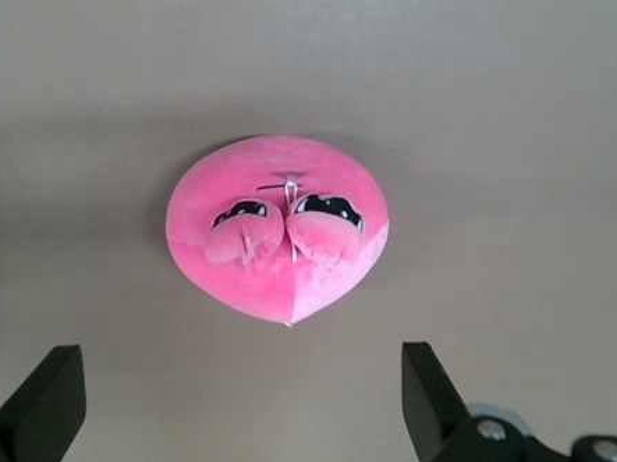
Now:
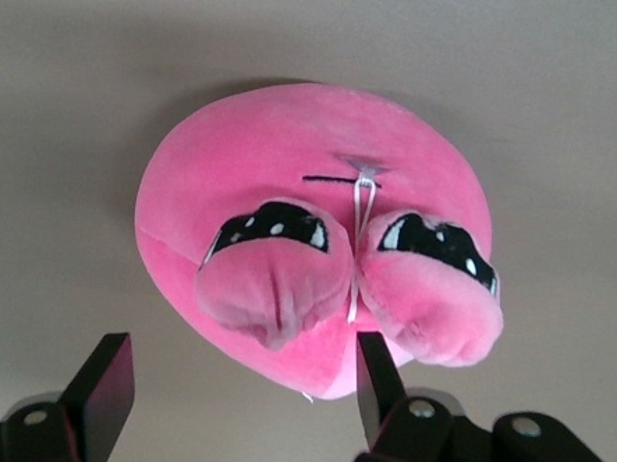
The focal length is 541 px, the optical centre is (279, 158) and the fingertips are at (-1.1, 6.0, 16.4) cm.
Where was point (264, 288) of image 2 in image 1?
[237, 237]
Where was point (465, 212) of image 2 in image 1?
[356, 193]
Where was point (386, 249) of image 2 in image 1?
[298, 212]
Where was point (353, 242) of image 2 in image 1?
[283, 214]
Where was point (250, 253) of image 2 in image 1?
[233, 225]
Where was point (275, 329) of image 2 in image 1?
[244, 255]
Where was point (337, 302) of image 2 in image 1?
[275, 240]
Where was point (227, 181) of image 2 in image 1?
[215, 198]
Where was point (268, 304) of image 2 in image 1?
[239, 244]
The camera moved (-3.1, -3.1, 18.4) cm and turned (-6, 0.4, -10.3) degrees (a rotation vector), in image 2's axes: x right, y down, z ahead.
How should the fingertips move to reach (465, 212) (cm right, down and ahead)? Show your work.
In image 1: (356, 193)
Lens distortion: small
Corrected for the turn = (356, 193) rotated by (6, -0.4, 10.3) degrees = (350, 149)
Shift in x = 350 - 465 = -115 px
Pixels from centre = 350 - 279 = 71 px
Depth = (focal length × move right - pixels from centre × move ahead) / shift = (541 × (-3.1) - 71 × 18.4) / (-115) = (-1677.1 - 1306.4) / (-115) = -2983.5 / (-115) = 25.9 cm
Right of the camera = (x - centre x) × depth / focal length = (465 - 279) × 25.9 / 541 = 8.9 cm
Down from the camera = (y - centre y) × depth / focal length = (212 - 158) × 25.9 / 541 = 2.6 cm
From the fingertips = (right, down, depth) - fingertips = (8.9, 2.6, 25.9) - (-1.1, 6.0, 16.4) = (10.0, -3.4, 9.5) cm
Between the fingers? no
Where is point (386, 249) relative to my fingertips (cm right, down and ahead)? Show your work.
In image 1: (298, 212)
Lens distortion: small
Corrected for the turn = (298, 212) rotated by (6, -0.4, 10.3) degrees = (289, 158)
Shift in x = 289 - 386 = -97 px
Pixels from centre = 289 - 279 = 10 px
Depth = (focal length × move right - pixels from centre × move ahead) / shift = (541 × (-3.1) - 10 × 18.4) / (-97) = (-1677.1 - 184) / (-97) = -1861.1 / (-97) = 19.2 cm
Right of the camera = (x - centre x) × depth / focal length = (386 - 279) × 19.2 / 541 = 3.8 cm
Down from the camera = (y - centre y) × depth / focal length = (249 - 158) × 19.2 / 541 = 3.2 cm
From the fingertips = (right, down, depth) - fingertips = (3.8, 3.2, 19.2) - (-1.1, 6.0, 16.4) = (4.9, -2.8, 2.8) cm
Between the fingers? no
